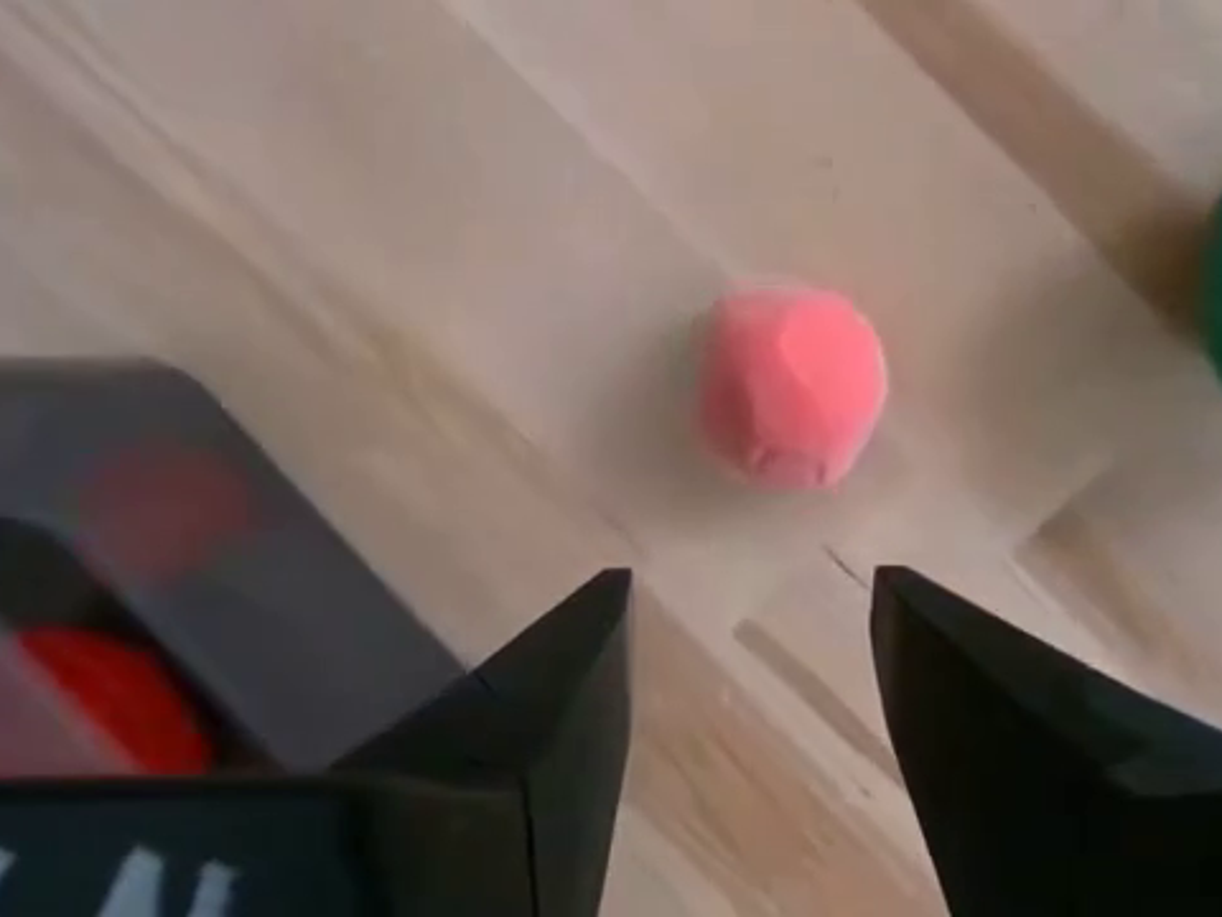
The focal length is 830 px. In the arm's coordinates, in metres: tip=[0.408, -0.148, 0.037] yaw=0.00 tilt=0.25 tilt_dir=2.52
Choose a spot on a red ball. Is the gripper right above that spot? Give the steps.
Red ball: pixel (113, 678)
Spot straight below the gripper: (792, 519)
Error right in the image ≈ -0.113 m
Error up in the image ≈ -0.026 m
Image right, in the arm's axes = (cos(yaw), sin(yaw)) = (cos(0.00), sin(0.00)) = (1.000, 0.000)
Image up, in the arm's axes = (-sin(yaw), cos(yaw)) = (0.000, 1.000)
Move = error right × image right + error up × image up = -0.113 × (1.000, 0.000) + (-0.026) × (0.000, 1.000) = (-0.113, -0.026) m
New position = tip + move = (0.408, -0.148) + (-0.113, -0.026) = (0.295, -0.174) m
Length of the move = √((-0.113)² + (-0.026)²) = 0.116 m
Lined up (within 0.02 m)? 0.116 ≥ 0.02, so no
